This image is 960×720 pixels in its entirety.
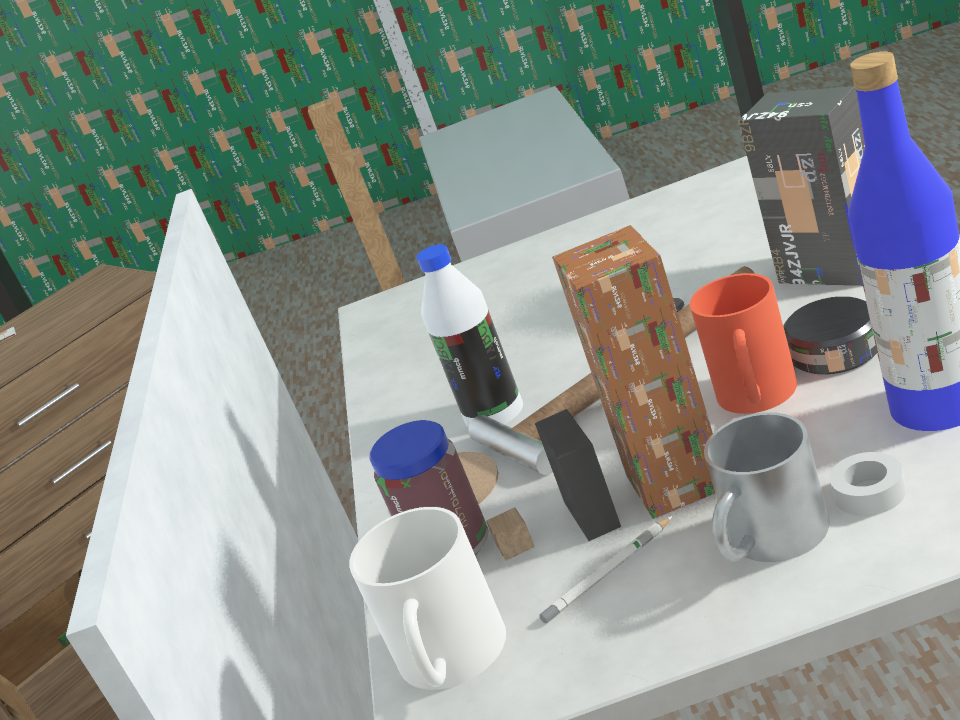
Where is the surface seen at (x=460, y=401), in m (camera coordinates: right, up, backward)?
(-0.019, -0.041, -1.233)

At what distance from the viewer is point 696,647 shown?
34.98 inches

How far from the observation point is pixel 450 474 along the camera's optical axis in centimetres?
102.8

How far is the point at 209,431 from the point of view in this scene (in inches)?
47.43

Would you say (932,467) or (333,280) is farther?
(333,280)

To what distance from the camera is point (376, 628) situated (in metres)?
1.027

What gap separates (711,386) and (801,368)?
84 millimetres

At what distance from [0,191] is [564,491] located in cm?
394.5

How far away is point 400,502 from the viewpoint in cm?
102.7

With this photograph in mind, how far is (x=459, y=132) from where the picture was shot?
12.779 ft

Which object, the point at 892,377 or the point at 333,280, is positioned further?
the point at 333,280

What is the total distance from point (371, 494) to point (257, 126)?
11.176 ft

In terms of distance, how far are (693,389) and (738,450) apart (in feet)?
0.192

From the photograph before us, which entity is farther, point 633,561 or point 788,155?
point 788,155

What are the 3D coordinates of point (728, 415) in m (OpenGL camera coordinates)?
(0.221, -0.049, -1.121)

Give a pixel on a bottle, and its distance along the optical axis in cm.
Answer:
(906, 256), 93.3 cm

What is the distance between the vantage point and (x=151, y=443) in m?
1.014

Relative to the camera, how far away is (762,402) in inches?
43.50
